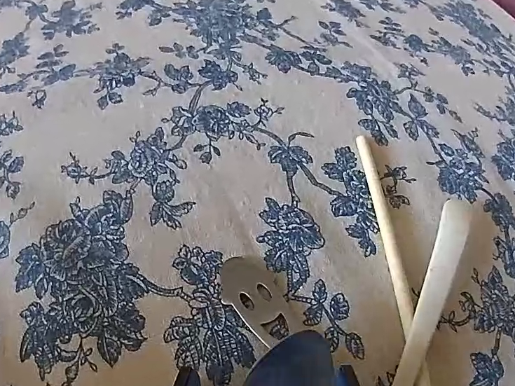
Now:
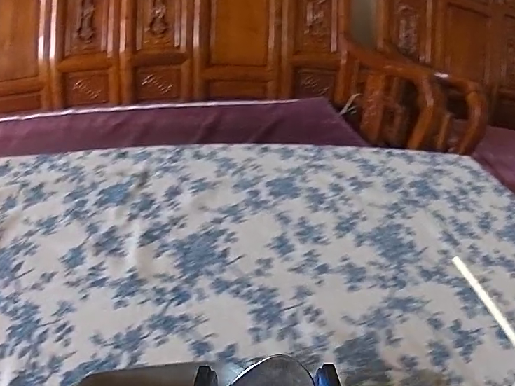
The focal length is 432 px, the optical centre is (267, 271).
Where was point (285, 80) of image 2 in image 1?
out of view
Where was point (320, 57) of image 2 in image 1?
out of view
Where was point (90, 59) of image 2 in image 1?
out of view
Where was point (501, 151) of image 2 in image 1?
out of view
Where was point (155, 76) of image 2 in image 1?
out of view
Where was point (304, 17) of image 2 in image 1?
out of view
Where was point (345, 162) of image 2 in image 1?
out of view
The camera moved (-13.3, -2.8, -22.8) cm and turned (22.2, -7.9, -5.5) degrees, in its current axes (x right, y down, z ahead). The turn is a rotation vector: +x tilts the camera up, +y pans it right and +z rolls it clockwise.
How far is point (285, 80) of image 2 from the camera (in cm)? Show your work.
Same point in image 1: out of view, so can't triangulate
Depth by eye: about 125.1 cm
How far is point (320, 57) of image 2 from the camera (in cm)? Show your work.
Same point in image 1: out of view, so can't triangulate
Depth by eye: about 123.3 cm
